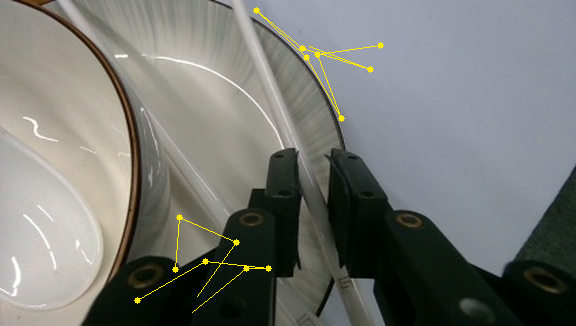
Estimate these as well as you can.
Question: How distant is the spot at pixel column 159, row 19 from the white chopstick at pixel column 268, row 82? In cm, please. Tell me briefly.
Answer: Straight line: 6.7 centimetres.

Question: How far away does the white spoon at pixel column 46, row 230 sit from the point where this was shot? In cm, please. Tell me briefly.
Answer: Maybe 10.3 centimetres.

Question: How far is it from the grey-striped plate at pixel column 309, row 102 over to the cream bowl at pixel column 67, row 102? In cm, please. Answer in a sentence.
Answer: It comes to 9.0 centimetres.

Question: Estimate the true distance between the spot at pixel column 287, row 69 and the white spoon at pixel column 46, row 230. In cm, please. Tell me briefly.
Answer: ~10.4 centimetres

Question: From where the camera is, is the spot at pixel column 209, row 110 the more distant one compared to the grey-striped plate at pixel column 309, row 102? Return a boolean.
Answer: true

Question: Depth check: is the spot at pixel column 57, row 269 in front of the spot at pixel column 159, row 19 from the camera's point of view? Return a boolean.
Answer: true

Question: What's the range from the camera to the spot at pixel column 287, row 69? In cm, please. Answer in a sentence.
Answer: It's about 11.6 centimetres away.

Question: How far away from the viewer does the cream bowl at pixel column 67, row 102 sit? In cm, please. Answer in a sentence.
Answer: It's 10.8 centimetres away.

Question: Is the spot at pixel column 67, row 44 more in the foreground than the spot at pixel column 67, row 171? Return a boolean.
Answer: true

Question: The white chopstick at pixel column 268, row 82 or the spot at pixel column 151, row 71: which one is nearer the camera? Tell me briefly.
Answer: The white chopstick at pixel column 268, row 82.

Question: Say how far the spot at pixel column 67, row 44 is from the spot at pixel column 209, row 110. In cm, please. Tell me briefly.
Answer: roughly 6.2 centimetres

